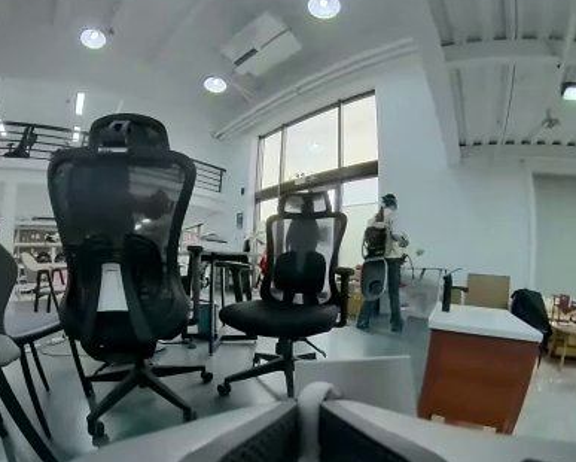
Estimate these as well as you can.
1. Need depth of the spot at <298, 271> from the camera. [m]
1.311
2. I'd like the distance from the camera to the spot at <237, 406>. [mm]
808
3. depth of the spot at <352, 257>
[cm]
421.2
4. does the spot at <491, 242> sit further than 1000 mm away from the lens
yes
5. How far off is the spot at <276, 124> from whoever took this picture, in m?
6.036
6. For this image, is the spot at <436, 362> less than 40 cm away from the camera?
no
